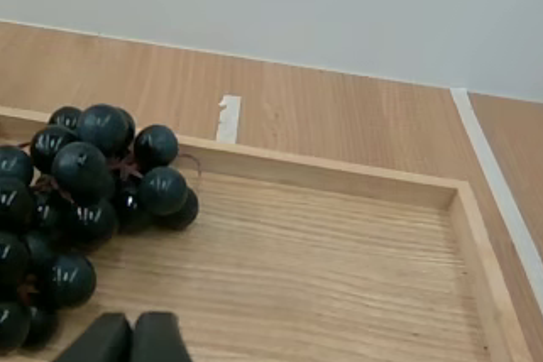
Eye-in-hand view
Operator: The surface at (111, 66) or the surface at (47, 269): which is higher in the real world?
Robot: The surface at (47, 269)
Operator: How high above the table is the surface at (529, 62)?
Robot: 1.2 inches
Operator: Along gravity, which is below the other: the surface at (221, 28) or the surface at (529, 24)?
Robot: The surface at (221, 28)
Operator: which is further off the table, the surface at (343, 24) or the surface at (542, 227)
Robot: The surface at (343, 24)
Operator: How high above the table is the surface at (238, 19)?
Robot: 1.1 inches
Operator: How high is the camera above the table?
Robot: 8.6 inches
